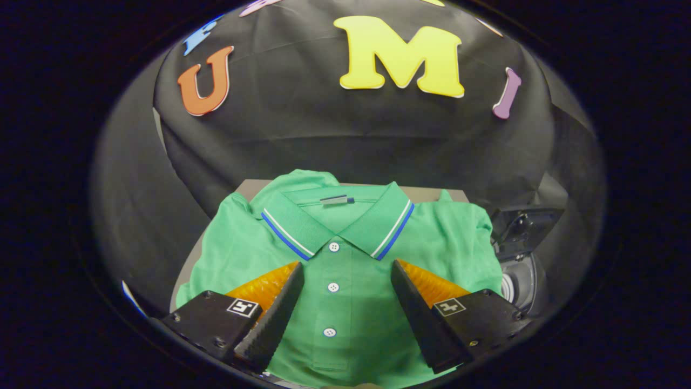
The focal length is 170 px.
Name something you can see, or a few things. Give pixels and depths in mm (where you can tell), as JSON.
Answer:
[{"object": "green polo shirt", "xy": [345, 254]}, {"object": "grey table", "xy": [249, 188], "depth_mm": 238}, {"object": "collar", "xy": [294, 225]}]

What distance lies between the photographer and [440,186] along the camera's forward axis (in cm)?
71.0

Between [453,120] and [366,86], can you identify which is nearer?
[366,86]

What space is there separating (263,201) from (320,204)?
0.260 feet

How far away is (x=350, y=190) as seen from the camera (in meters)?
0.212

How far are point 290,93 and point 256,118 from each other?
142 mm

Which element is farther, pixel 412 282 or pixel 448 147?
pixel 448 147

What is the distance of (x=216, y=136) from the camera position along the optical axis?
446 mm

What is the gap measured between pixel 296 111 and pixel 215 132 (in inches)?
12.96

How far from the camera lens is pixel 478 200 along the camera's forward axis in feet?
2.545

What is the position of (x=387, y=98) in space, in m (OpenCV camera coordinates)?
(0.102, -0.312, 0.397)

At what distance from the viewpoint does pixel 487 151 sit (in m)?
0.539

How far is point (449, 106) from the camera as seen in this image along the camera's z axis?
400mm

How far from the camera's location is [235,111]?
388 millimetres

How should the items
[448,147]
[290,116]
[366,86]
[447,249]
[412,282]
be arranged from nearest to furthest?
[412,282] < [447,249] < [366,86] < [290,116] < [448,147]

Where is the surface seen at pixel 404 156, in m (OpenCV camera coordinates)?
(0.190, -0.160, 0.576)

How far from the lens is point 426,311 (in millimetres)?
69

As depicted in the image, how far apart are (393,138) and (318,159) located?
10.30 inches
